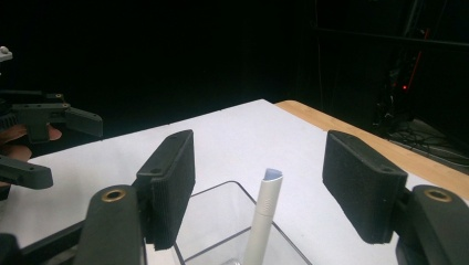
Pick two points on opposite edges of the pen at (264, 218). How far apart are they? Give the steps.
True size ≈ 1.2 cm
Opposite edges: (253, 215), (272, 220)
Size in pixels = √((272 - 253)² + (220 - 215)²) = 20 px
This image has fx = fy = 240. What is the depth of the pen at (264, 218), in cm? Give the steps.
Distance from the camera = focal length × true size / size in pixels = 240 × 1.2 / 20 = 14.4 cm
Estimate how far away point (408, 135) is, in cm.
178.9
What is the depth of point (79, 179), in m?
0.35
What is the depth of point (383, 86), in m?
1.67
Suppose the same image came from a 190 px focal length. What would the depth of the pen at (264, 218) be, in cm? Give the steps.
Distance from the camera = focal length × true size / size in pixels = 190 × 1.2 / 20 = 11.4 cm
